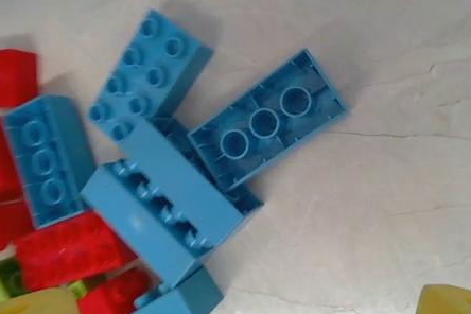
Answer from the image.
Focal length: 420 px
For the light blue brick at [45, 131], the width is 37 millimetres.
The maximum extent of the light blue brick at [45, 131] is roughly 64 millimetres.
